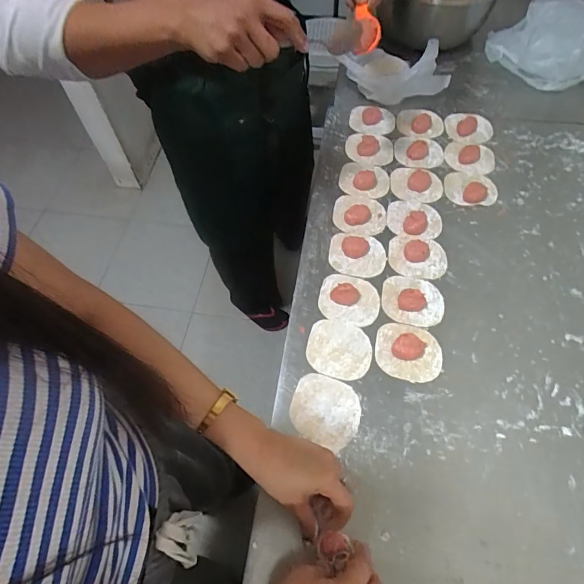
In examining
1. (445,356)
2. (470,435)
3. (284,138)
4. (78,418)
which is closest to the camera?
(78,418)

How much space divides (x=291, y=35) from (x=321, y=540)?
21.49 inches

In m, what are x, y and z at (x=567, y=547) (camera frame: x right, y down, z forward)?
(0.290, 0.269, 0.424)

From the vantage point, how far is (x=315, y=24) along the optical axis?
33.02 inches

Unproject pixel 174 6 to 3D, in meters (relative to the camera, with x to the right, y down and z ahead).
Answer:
(-0.125, -0.304, 0.429)

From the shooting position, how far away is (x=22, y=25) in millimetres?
450

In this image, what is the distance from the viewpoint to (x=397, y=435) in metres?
0.491

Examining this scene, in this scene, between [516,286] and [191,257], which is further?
[191,257]

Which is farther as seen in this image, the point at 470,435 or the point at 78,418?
the point at 470,435

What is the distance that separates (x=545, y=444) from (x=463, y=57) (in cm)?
83.9

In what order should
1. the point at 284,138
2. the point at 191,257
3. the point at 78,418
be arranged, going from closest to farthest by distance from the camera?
the point at 78,418, the point at 284,138, the point at 191,257

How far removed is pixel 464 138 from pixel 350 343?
47.3cm

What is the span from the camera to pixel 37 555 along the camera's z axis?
18.4cm

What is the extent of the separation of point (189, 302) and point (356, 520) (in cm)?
116.3

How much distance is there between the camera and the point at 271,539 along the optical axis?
0.441 m

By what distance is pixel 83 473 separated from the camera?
22.0 centimetres

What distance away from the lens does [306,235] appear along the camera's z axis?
0.648 meters

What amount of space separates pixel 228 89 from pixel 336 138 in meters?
0.218

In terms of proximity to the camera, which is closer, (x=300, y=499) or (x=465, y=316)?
(x=300, y=499)

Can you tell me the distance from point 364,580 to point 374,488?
111 mm

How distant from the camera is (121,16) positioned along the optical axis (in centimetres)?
45.5

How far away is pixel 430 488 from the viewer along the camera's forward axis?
0.457m

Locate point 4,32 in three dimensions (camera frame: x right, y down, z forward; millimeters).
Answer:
(-328, -296, 458)
